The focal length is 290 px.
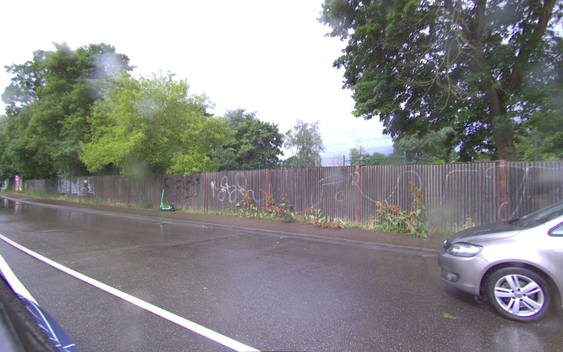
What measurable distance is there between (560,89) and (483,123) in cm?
878

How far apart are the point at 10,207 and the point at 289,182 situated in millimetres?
60558

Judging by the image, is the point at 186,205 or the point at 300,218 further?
the point at 186,205

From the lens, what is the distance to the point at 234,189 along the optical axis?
1366 cm

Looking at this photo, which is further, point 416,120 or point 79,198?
point 79,198

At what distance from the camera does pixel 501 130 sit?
15.0 meters

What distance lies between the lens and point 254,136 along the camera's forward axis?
64.6 meters

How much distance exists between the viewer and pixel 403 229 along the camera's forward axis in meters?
8.96

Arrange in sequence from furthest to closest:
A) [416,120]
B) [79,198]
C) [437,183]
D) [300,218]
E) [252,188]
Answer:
[79,198] > [416,120] > [252,188] > [300,218] > [437,183]

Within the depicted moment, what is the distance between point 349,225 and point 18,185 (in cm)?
5484

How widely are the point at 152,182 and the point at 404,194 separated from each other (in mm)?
14489

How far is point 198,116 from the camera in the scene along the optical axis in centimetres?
1826

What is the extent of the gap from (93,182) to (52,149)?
5656mm

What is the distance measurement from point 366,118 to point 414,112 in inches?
93.7

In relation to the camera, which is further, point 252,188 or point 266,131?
point 266,131

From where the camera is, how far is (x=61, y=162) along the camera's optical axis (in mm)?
23240

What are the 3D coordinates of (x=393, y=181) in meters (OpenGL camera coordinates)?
(3.75, -0.19, -9.40)

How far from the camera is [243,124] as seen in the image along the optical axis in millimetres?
66743

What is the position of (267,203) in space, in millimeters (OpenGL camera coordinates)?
(-407, -1167, -12360)

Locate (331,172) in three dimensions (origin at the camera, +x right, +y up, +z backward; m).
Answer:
(1.99, 0.10, -10.72)

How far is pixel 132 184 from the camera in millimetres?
19385

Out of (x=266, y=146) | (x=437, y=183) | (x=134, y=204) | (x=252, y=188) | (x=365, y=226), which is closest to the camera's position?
(x=437, y=183)

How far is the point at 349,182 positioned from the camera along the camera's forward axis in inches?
405
